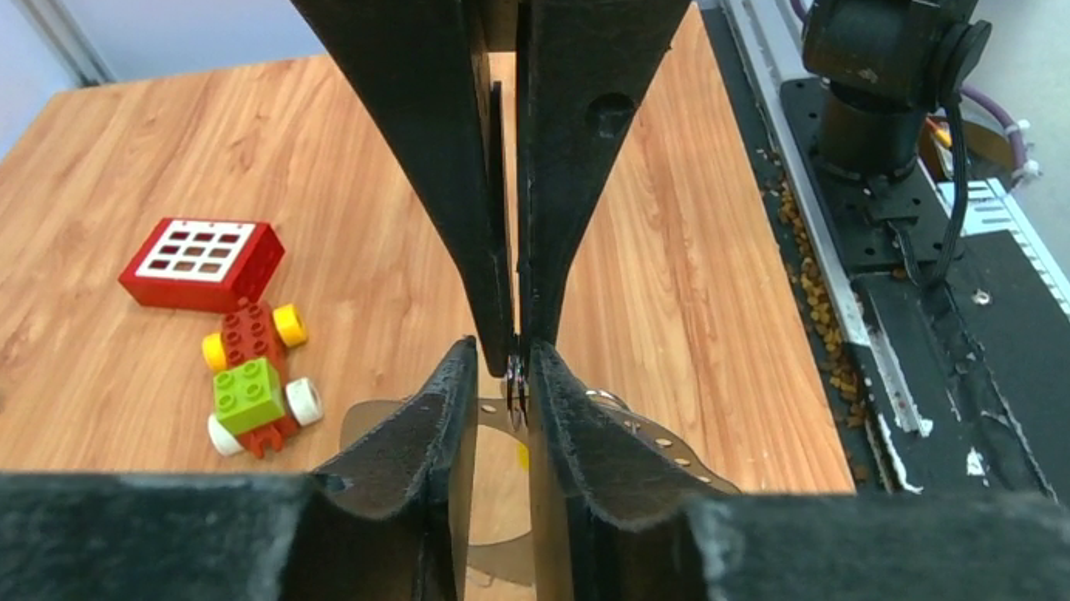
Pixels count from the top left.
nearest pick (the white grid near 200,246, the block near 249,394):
The block.
